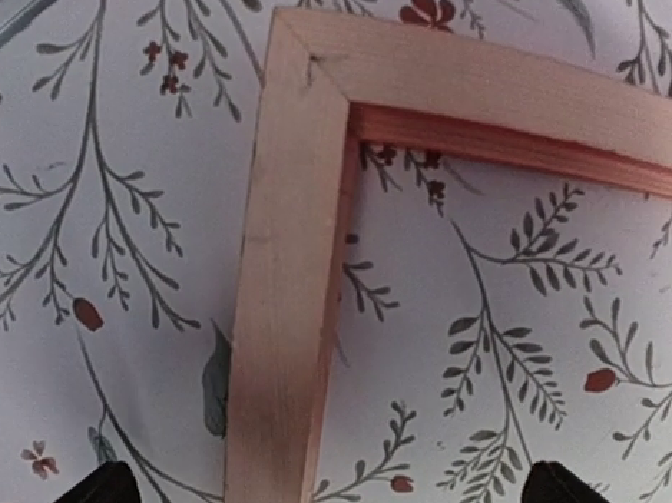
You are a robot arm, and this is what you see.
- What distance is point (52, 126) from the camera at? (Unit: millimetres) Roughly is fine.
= 92
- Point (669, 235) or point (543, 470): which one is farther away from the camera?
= point (669, 235)
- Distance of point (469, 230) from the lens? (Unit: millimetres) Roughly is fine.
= 107
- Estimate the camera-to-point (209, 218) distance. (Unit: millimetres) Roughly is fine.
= 99
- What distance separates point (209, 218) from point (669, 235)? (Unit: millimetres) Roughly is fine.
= 120
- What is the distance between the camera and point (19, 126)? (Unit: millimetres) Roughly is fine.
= 91
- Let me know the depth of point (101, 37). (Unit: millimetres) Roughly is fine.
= 90
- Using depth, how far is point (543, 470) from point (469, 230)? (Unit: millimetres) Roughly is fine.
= 55
